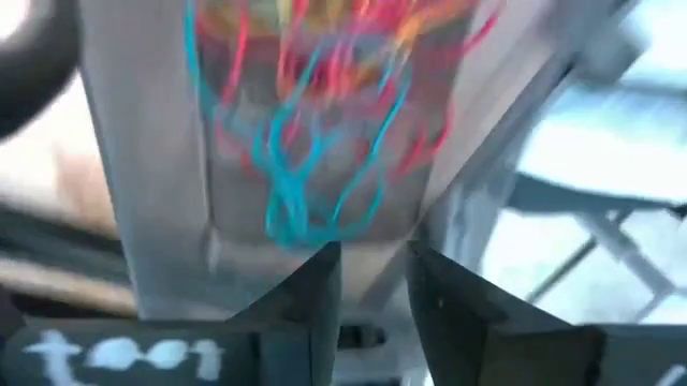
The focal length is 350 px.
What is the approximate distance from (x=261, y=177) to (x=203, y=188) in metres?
0.029

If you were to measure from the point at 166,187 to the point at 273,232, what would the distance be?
0.059m

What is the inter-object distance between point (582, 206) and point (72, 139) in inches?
11.80

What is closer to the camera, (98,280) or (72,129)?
(72,129)

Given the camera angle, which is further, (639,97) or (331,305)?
(639,97)

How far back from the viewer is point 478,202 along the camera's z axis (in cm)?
21.5

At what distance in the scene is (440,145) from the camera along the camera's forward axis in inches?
7.51

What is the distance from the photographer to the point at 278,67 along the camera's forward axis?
148mm

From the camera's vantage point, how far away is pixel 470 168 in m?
0.203

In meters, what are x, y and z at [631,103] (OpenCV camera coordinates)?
(0.166, -0.054, 0.199)

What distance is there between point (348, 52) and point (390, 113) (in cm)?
3.7

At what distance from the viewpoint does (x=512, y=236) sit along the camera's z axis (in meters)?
0.246

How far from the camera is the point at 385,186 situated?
19.8cm

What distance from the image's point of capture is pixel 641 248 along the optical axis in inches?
10.90

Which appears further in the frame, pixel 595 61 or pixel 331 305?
pixel 595 61

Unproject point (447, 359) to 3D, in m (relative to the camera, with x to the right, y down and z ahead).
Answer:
(0.023, 0.036, 0.077)

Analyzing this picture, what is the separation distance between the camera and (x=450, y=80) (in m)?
0.172

